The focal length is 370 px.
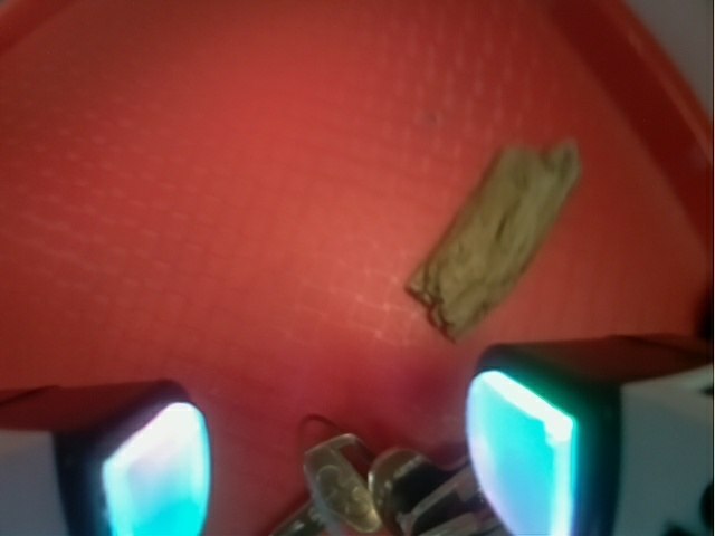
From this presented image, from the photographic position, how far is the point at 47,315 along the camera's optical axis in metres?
0.112

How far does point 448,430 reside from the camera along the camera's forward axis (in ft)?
0.325

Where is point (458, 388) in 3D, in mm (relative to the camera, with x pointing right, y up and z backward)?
(33, -32, -101)

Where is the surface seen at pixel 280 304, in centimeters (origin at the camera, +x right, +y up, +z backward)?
(-1.7, -0.9, -10.7)

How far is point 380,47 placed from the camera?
0.120m

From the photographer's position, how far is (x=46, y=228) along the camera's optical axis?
0.385ft

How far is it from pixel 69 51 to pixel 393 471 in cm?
18.4

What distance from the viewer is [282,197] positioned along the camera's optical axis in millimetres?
113

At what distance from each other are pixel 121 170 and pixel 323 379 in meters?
0.094

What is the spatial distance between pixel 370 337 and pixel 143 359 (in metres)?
0.068

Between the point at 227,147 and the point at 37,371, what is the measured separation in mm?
94

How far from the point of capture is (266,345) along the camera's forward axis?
4.17 inches

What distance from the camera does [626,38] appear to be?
0.107m

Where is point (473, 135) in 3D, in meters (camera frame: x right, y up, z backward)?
(0.041, 0.043, -0.112)

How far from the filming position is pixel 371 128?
4.51 inches

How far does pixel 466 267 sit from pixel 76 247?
0.393 feet

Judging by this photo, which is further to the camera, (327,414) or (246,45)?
(246,45)

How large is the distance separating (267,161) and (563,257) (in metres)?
0.094

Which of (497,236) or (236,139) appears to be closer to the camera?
(497,236)

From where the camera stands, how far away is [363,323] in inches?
4.13
